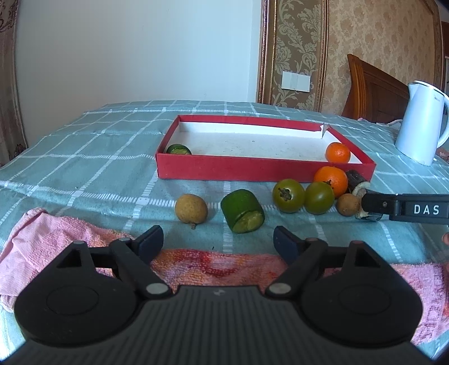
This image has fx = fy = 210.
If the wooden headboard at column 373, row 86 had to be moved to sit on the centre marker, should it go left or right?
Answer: Left
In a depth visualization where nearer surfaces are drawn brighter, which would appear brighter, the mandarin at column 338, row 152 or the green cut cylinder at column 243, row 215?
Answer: The green cut cylinder
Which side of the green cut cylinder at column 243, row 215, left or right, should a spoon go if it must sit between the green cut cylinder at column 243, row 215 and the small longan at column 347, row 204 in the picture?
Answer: Right
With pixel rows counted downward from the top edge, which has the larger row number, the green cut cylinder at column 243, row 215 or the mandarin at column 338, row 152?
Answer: The green cut cylinder
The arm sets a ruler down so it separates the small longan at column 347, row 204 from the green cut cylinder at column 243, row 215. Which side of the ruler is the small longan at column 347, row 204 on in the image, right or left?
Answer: Right
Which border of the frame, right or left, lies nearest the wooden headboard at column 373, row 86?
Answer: Right
